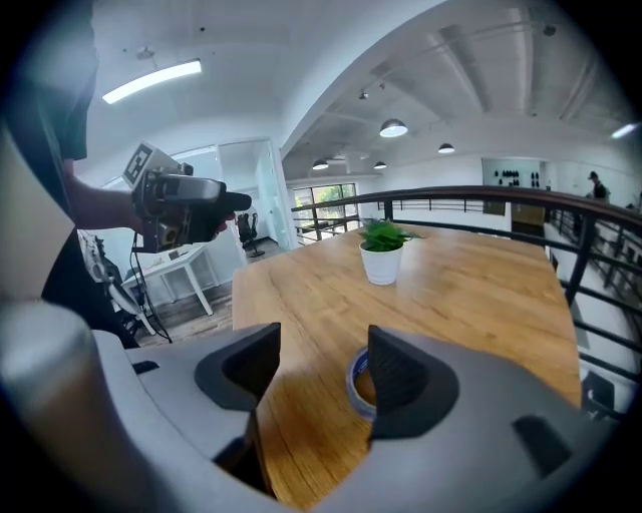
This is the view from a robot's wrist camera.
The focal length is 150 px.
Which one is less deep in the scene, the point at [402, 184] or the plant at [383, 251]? plant at [383, 251]
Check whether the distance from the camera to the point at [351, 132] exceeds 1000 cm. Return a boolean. False
